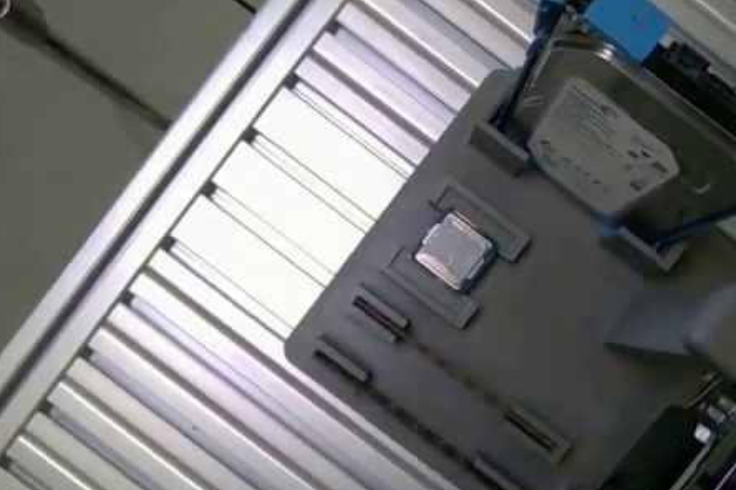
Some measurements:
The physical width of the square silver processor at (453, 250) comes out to 3.5 cm.
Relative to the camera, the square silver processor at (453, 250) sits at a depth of 36.0 cm.
